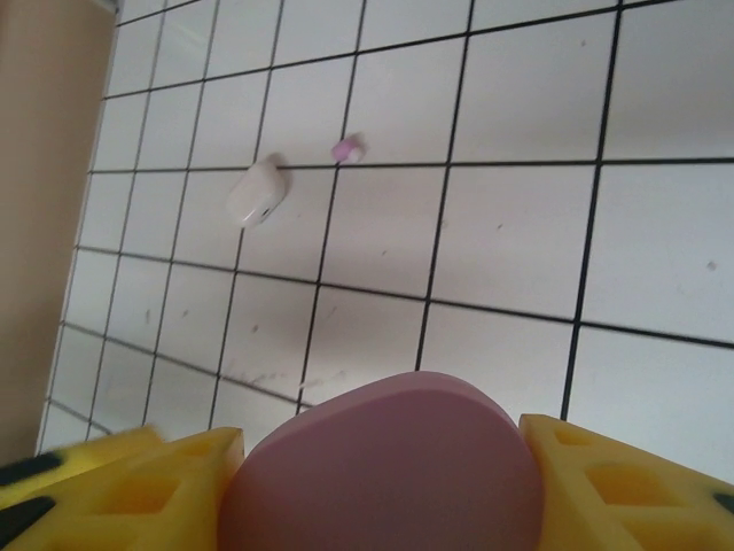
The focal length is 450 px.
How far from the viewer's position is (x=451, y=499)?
0.075m

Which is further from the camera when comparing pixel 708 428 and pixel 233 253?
pixel 233 253

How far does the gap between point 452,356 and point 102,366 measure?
0.431 meters

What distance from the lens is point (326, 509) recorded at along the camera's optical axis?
0.244 ft

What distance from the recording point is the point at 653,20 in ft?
0.893

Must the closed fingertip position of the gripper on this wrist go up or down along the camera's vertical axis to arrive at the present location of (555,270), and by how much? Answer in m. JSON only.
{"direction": "up", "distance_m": 0.041}

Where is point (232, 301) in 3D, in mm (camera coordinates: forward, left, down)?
(430, 128, 20)

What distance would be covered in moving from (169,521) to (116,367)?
526 mm

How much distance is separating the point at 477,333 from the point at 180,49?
47.1 centimetres

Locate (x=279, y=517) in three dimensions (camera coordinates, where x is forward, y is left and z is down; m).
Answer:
(0.074, 0.014, 0.039)

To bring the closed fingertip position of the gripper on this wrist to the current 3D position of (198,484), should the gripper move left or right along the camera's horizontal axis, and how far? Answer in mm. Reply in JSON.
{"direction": "left", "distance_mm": 28}

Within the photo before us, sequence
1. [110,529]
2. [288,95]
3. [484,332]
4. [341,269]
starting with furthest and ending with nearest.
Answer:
[288,95] → [341,269] → [484,332] → [110,529]

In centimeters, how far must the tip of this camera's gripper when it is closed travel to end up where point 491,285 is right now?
22.9

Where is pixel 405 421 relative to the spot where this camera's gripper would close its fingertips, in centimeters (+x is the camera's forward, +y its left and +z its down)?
(-1.8, -0.4, -1.1)

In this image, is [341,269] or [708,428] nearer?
[708,428]

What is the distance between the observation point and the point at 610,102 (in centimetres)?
27.9

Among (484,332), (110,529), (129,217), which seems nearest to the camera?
(110,529)

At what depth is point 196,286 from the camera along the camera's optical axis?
45.8 cm

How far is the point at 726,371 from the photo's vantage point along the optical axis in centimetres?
23.5

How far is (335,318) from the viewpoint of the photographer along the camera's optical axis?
36.6 cm

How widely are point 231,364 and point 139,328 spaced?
15.0 centimetres

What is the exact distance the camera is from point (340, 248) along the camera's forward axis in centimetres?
37.2

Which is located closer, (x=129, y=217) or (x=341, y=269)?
(x=341, y=269)

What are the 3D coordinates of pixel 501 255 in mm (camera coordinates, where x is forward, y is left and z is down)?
(303, -90, -17)

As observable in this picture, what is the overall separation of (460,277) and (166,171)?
367 millimetres

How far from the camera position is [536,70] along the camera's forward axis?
305 mm
